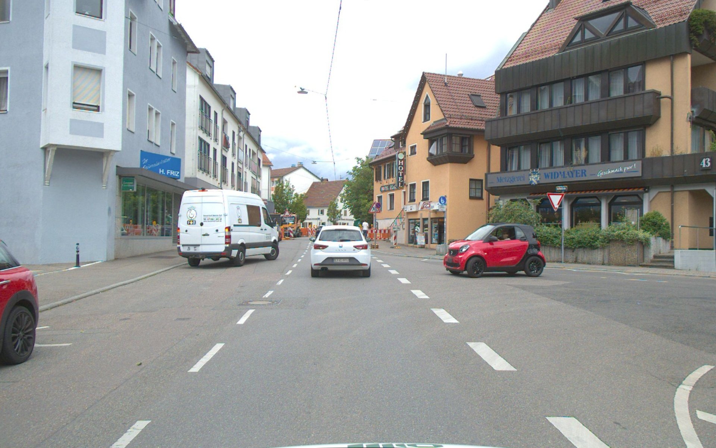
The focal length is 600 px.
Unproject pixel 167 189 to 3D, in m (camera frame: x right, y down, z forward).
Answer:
(-9.67, -1.43, 29.67)

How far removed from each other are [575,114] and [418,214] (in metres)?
16.5

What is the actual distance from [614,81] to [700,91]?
157 inches

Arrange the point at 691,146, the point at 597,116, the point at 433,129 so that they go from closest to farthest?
1. the point at 691,146
2. the point at 597,116
3. the point at 433,129

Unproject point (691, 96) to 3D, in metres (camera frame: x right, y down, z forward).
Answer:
(14.22, -5.09, 26.12)

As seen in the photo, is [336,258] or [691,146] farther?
[691,146]

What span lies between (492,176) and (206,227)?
17830 mm

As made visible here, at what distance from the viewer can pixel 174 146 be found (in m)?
31.4

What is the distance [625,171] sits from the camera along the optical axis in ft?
89.4

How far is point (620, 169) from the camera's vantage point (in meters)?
27.5

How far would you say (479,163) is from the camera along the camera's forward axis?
133 feet

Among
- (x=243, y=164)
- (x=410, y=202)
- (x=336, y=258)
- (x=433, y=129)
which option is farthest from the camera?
(x=243, y=164)

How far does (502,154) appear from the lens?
33.4m

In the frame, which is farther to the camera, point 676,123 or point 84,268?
point 676,123

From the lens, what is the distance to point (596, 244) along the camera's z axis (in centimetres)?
2482

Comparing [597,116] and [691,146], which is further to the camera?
[597,116]

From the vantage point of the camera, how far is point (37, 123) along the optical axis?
2094 cm

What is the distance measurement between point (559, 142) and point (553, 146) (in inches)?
15.9

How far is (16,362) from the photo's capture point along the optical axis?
6.64 m

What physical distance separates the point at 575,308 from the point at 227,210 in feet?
42.4

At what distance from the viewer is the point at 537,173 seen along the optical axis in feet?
101

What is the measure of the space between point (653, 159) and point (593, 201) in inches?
363

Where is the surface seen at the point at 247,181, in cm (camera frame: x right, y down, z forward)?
(-1264, -404, 6517)
